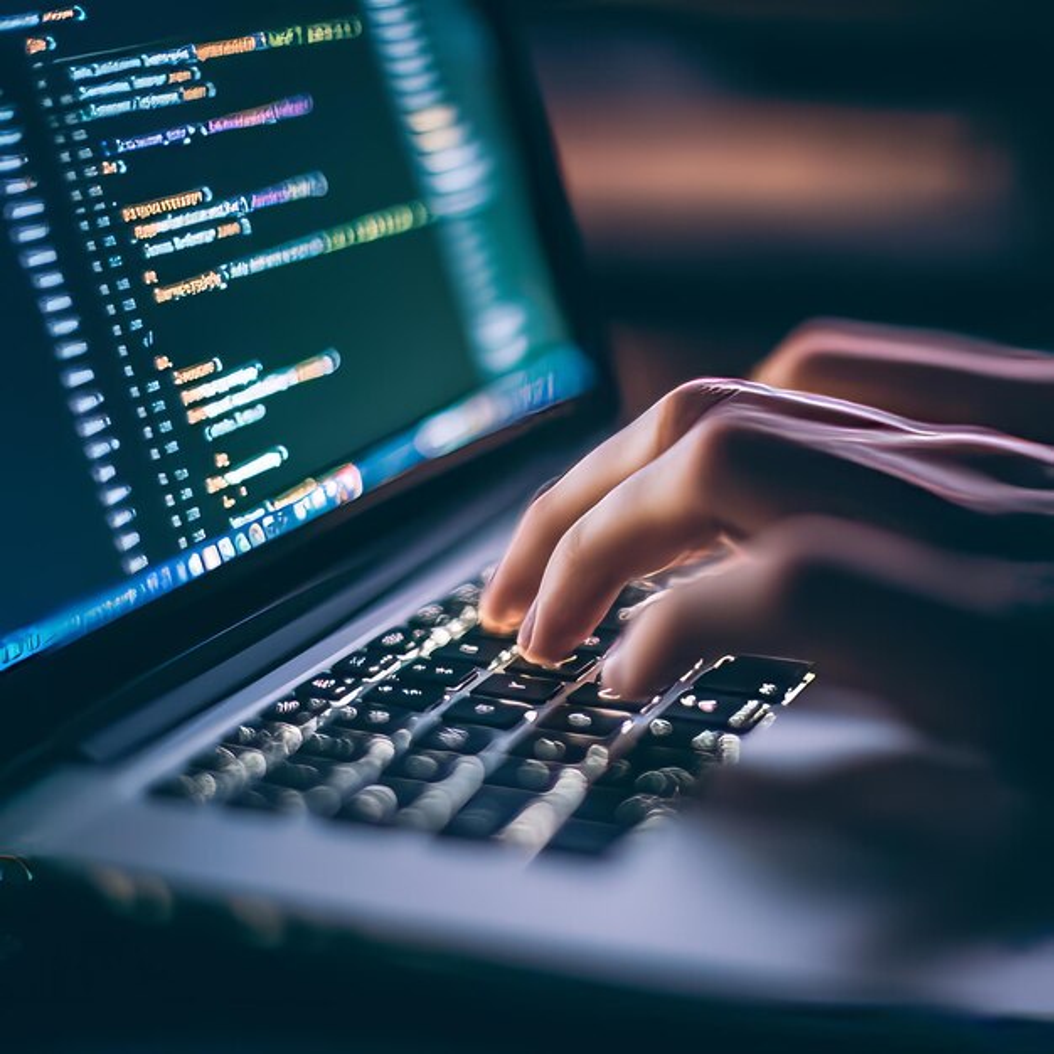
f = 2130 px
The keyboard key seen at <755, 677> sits 504 millimetres from the camera.
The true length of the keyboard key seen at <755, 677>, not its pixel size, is 28 millimetres.
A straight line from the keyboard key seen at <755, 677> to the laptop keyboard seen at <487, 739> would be 67 millimetres long.
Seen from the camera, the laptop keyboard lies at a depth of 485 millimetres.
